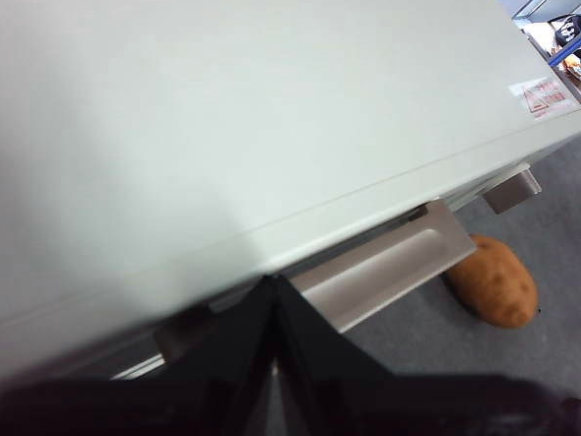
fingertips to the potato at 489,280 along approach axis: 24.1 centimeters.
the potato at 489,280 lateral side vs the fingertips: Right.
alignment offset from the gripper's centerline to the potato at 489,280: Right: 19.0 centimeters, down: 13.4 centimeters.
